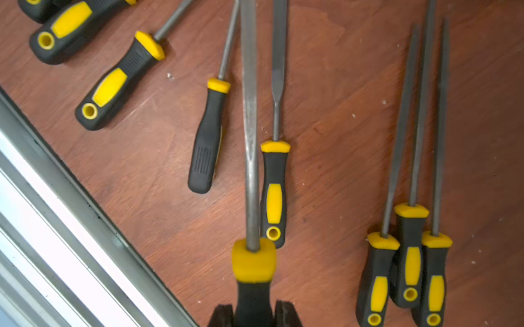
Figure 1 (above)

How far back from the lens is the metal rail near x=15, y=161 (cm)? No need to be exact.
approx. 17 cm
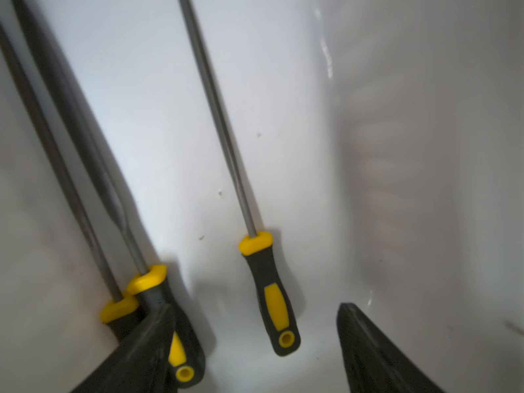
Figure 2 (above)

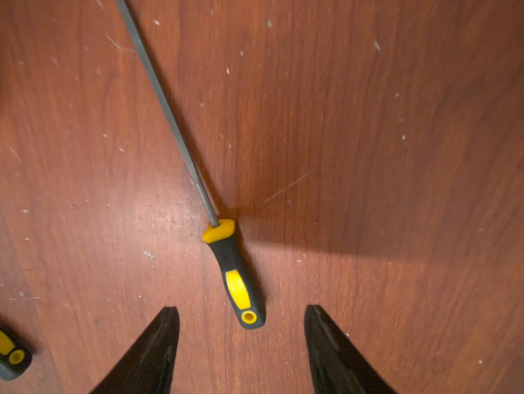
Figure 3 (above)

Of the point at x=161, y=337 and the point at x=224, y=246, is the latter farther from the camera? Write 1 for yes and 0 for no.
1
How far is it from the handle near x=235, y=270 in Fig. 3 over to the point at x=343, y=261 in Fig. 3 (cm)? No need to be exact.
approx. 6 cm
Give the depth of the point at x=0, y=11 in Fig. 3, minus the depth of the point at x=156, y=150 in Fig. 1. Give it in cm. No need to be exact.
-8 cm
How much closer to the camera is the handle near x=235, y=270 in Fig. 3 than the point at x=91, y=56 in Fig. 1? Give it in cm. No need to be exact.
4 cm
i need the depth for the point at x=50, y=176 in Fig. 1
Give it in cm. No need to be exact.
approx. 17 cm
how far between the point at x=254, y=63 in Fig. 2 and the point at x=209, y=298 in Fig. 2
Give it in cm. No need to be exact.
approx. 11 cm
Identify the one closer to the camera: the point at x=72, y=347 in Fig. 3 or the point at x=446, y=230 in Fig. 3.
the point at x=446, y=230 in Fig. 3
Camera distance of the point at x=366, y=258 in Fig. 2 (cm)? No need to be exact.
approx. 13 cm
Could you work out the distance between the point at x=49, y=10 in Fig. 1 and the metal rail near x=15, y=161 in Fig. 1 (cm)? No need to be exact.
approx. 9 cm
